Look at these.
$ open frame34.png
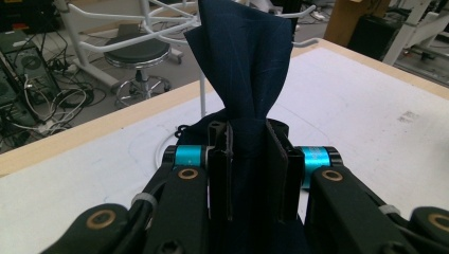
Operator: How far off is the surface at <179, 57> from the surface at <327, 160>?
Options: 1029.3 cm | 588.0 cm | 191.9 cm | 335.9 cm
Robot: 191.9 cm
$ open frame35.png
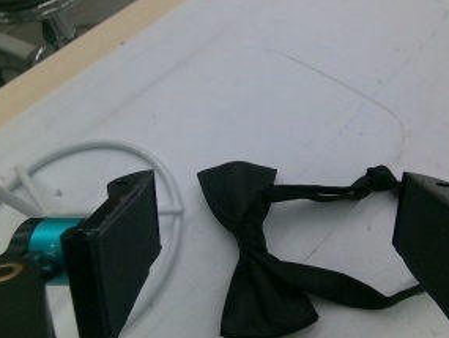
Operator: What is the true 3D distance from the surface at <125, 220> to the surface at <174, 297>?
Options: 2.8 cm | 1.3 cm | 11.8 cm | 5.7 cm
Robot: 11.8 cm
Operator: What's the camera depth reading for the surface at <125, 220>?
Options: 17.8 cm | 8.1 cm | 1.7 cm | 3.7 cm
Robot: 8.1 cm
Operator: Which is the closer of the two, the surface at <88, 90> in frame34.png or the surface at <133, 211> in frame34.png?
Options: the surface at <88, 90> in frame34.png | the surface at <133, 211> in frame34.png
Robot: the surface at <133, 211> in frame34.png
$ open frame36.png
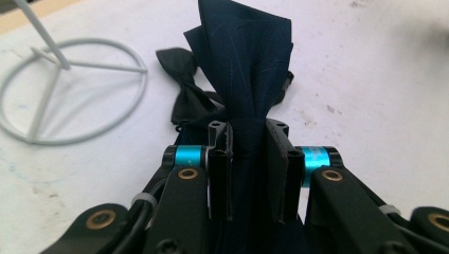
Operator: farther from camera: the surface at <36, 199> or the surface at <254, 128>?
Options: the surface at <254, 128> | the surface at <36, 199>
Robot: the surface at <36, 199>
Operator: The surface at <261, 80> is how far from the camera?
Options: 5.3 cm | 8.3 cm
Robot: 8.3 cm
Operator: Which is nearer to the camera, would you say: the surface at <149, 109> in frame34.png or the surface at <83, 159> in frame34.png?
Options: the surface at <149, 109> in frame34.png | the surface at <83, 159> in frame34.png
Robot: the surface at <83, 159> in frame34.png
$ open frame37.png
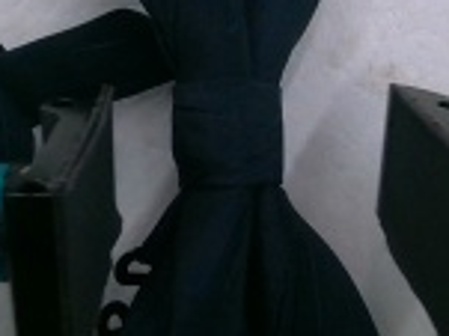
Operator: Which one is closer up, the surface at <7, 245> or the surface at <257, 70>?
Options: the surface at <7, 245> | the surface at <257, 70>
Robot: the surface at <7, 245>
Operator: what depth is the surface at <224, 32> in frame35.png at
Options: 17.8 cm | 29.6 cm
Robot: 29.6 cm
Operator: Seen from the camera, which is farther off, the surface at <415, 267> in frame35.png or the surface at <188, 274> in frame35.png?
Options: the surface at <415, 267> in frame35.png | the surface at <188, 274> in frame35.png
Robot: the surface at <188, 274> in frame35.png
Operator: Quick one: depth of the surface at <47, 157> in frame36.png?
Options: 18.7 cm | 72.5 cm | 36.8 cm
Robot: 18.7 cm
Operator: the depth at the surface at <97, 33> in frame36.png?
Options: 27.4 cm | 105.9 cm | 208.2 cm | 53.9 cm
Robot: 27.4 cm
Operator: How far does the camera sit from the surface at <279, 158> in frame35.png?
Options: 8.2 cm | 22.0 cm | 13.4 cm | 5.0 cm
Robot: 22.0 cm
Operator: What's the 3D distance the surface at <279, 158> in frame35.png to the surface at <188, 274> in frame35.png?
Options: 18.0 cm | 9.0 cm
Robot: 9.0 cm
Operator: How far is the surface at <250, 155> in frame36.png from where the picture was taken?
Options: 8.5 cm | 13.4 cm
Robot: 8.5 cm
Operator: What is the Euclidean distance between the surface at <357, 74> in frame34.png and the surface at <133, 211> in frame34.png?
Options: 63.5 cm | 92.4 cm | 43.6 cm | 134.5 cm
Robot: 63.5 cm
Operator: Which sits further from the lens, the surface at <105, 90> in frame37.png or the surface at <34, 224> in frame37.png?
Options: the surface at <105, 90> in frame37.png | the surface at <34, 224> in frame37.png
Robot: the surface at <105, 90> in frame37.png
